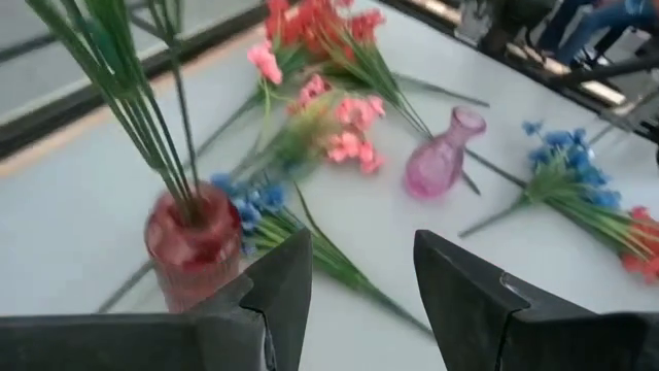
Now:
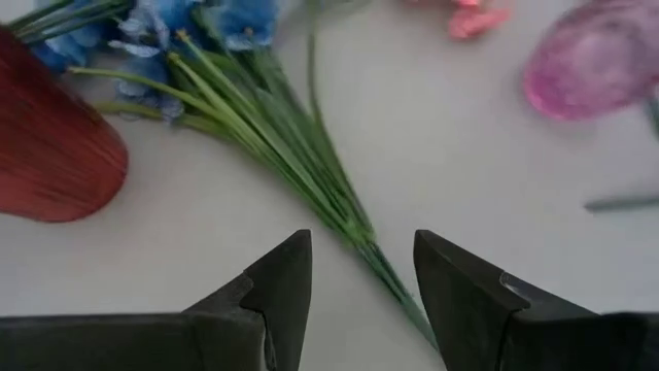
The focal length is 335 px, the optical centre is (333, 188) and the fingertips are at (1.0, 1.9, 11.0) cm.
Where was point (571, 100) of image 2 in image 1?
[430, 188]
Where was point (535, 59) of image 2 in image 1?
[406, 175]
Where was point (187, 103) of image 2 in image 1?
[257, 244]
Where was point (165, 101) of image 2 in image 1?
[249, 245]
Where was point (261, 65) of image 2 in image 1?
[284, 215]
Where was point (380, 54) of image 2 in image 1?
[334, 192]
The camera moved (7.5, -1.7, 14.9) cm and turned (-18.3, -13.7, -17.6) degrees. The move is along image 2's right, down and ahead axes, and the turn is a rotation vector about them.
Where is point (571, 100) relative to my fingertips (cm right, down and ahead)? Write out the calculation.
Match in image 1: (430, 188)
Lens distortion: small, but the shift is too small to rely on once the turn is undone
Estimated depth ≈ 17.7 cm
Right of the camera ≈ 12.8 cm
Down from the camera ≈ -4.7 cm
Offset = (right, down, depth) − fingertips = (12.8, -4.7, 17.7) − (1.0, 1.9, 11.0) = (11.8, -6.6, 6.7) cm
If I closed now, would that point be between the fingertips? no
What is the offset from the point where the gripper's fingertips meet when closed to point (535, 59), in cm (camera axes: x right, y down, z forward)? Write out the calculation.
Match in image 1: (406, 175)
Lens distortion: small
Without the rotation = (406, 175) rotated by (18.3, 13.7, 17.6) degrees = (521, 98)
Shift in y = 98 − 59 = 39 px
Pixels from centre = 98 − 188 = -90 px
Depth = (focal length × move down − pixels from centre × move ahead) / shift = (335 × (-1.7) − (-90) × 14.9) / 39 = (-569.5 − (-1341)) / 39 = 771.5 / 39 = 19.8 cm
Right of the camera ≈ 12.2 cm
Down from the camera ≈ -7.7 cm
Offset = (right, down, depth) − fingertips = (12.2, -7.7, 19.8) − (1.0, 1.9, 11.0) = (11.2, -9.6, 8.8) cm
If I closed now, would that point be between the fingertips? no
